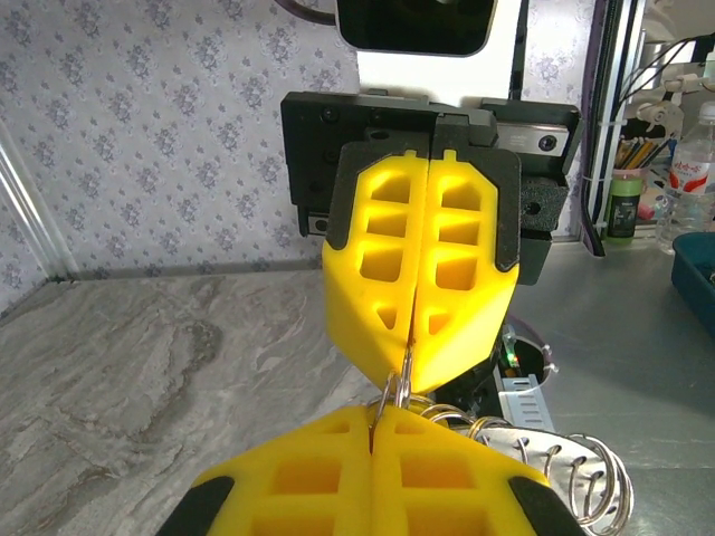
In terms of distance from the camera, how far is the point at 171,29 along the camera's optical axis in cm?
66.6

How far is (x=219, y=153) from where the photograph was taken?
2.501ft

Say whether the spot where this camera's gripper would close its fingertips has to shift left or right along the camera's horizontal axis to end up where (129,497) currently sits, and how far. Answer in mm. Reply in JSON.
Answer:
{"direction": "left", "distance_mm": 235}

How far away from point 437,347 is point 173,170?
31.34 inches

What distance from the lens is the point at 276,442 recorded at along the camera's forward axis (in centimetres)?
7.4

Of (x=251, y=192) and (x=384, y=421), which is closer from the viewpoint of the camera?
(x=384, y=421)

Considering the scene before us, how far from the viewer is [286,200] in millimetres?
800

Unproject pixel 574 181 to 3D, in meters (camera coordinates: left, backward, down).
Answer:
(-0.356, -0.731, -0.147)

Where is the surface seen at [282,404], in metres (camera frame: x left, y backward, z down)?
(0.096, -0.518, 0.161)

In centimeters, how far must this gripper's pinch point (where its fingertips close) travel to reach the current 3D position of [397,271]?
4.1

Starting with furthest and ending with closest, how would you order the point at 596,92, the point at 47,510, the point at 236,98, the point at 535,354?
the point at 236,98 > the point at 596,92 > the point at 535,354 > the point at 47,510

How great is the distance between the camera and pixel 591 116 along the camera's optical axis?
66.0 centimetres

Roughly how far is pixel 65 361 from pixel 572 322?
717 millimetres

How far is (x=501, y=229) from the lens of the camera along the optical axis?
0.375ft

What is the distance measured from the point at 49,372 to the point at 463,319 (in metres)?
0.697

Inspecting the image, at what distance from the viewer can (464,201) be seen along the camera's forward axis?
12.5cm

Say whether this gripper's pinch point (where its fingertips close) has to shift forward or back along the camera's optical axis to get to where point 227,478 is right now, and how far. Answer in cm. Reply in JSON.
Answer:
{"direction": "back", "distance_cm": 2.9}

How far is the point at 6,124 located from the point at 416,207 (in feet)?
3.064

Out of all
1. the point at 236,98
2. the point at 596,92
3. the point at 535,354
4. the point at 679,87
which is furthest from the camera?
the point at 679,87

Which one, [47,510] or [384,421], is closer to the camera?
[384,421]

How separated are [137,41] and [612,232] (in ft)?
2.725

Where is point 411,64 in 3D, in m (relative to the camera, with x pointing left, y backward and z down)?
(-0.017, -0.151, -0.071)

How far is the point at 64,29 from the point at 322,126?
2.516 feet

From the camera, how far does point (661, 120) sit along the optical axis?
3.368ft

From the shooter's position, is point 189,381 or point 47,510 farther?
point 189,381

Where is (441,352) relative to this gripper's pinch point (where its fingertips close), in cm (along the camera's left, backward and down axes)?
(-1.7, -0.9, -1.6)

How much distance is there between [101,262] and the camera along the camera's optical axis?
2.957 ft
